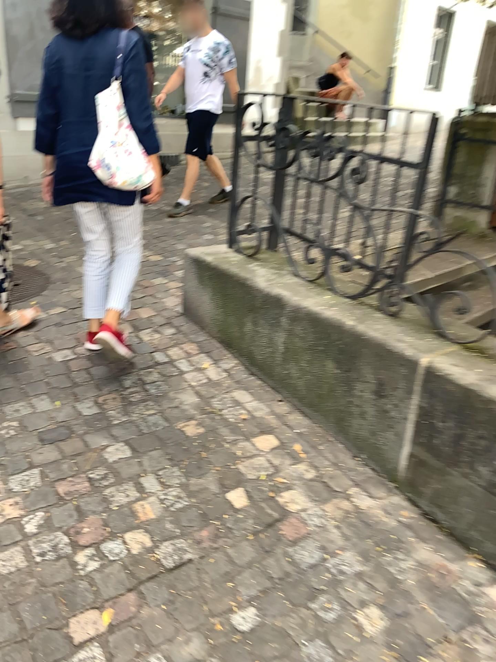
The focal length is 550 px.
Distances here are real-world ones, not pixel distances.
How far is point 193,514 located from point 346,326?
0.90m

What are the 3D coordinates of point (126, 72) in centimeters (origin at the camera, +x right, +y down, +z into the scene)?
(-47, -99, 216)

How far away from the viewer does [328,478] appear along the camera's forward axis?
2094mm

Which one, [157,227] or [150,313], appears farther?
[157,227]

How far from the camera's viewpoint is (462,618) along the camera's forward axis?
63.9 inches

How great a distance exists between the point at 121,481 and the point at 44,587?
18.1 inches

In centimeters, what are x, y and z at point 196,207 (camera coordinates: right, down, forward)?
(-46, -106, 497)

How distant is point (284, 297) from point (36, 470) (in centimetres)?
120

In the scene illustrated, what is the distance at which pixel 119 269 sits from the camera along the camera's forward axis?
2615 millimetres

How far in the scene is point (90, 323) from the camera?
257cm

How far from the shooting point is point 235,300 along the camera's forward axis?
9.02 ft

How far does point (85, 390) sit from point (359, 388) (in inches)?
46.7

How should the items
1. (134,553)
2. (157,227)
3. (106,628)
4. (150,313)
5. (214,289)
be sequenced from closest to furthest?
(106,628)
(134,553)
(214,289)
(150,313)
(157,227)

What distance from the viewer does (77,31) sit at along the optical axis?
2.17 metres

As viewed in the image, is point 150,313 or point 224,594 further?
point 150,313

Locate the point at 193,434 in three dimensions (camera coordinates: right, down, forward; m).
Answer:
(-0.22, 0.45, 2.24)

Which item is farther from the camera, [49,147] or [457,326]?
[49,147]

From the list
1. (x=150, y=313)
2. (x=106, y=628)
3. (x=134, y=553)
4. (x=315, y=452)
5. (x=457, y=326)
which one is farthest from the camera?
(x=150, y=313)

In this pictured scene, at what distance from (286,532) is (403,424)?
58 centimetres

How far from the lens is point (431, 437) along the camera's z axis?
192cm

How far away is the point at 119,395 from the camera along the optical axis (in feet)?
7.93

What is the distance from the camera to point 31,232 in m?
4.25

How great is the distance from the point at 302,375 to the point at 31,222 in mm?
3042
